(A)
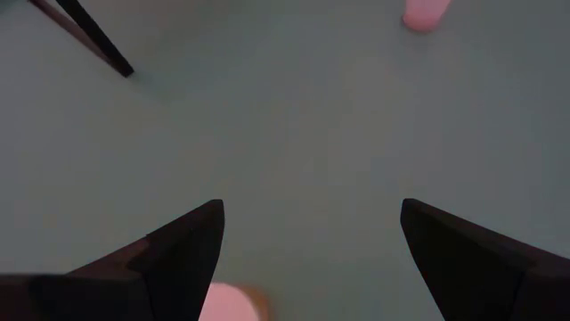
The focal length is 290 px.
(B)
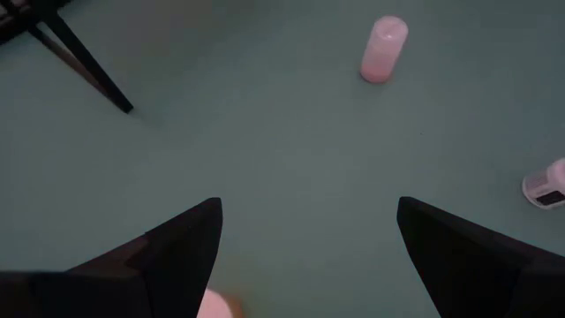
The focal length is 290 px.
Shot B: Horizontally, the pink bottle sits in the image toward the right.
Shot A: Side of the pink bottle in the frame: right.
